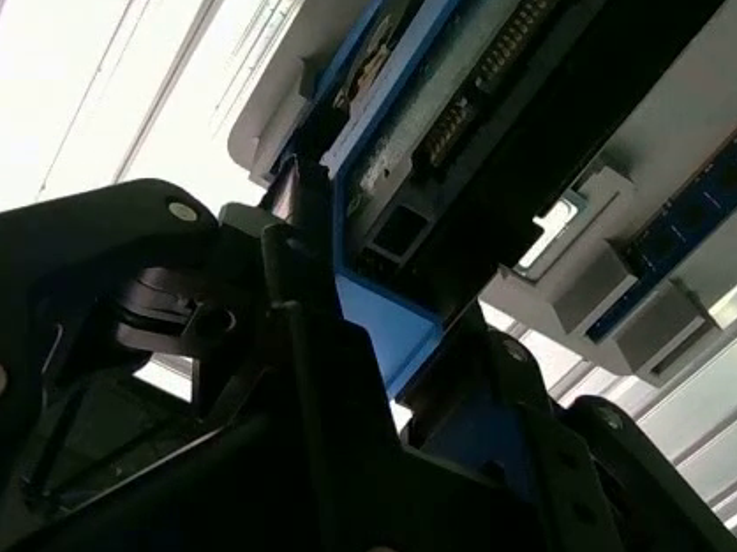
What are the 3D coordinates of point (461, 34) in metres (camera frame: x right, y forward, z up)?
(0.017, 0.128, 0.044)

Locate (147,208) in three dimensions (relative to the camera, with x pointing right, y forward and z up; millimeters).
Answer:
(-33, 102, 10)

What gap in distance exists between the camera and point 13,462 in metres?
0.06

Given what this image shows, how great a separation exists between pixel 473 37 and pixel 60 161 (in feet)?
0.66

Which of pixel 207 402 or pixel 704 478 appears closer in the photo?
pixel 207 402

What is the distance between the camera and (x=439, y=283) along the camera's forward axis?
0.418 feet

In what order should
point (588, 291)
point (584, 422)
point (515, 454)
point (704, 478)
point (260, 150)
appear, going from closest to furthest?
point (515, 454)
point (584, 422)
point (260, 150)
point (588, 291)
point (704, 478)

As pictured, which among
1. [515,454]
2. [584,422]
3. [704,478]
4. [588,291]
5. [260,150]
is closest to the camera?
[515,454]

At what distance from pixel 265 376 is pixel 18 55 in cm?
21.4

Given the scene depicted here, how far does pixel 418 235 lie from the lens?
125mm

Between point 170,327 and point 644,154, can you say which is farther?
point 644,154

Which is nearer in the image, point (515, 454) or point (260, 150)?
point (515, 454)

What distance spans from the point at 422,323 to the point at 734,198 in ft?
0.58

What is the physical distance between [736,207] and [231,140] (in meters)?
0.18

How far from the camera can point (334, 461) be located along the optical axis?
0.07m

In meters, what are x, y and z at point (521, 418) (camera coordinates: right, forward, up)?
(0.021, 0.101, -0.020)

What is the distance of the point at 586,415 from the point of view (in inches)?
4.74

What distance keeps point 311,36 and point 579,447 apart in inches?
7.14

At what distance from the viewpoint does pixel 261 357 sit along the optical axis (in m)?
0.09

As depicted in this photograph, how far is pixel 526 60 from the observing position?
0.371 feet

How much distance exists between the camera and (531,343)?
0.32 meters

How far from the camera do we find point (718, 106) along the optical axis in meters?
0.26

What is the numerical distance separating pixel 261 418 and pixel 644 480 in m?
0.06
